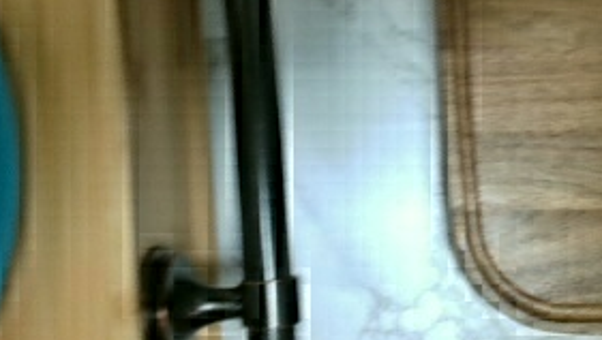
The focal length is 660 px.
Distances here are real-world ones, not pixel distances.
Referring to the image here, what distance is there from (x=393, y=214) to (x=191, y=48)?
0.460 ft

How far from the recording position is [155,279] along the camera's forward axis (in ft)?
0.880

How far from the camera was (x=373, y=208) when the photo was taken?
0.360 metres

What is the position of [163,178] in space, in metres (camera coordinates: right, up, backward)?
(-0.061, -0.004, -0.306)

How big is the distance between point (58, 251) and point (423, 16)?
0.223m

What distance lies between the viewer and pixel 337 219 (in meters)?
0.362

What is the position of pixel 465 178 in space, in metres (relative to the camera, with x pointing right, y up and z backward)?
(0.086, -0.005, -0.340)

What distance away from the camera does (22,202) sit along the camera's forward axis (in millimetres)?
245

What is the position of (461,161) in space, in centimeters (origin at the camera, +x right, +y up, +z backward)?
(8.4, 0.4, -34.1)

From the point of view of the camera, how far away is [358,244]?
360 millimetres

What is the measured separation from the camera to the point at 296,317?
0.278 metres

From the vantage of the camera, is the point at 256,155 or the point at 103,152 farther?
the point at 256,155

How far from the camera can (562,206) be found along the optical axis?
1.095 ft

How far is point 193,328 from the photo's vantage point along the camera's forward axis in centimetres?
27.9

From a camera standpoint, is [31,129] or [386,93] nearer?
[31,129]

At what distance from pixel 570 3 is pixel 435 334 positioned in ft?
0.629

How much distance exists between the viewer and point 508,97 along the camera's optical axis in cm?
33.9

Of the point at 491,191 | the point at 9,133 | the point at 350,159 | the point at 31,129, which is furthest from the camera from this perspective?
the point at 350,159

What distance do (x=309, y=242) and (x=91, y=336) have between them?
145 millimetres

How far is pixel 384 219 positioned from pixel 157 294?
0.139m

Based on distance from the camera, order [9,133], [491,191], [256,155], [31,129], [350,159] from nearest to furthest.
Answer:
[9,133] < [31,129] < [256,155] < [491,191] < [350,159]

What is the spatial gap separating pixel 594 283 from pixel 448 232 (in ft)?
0.257
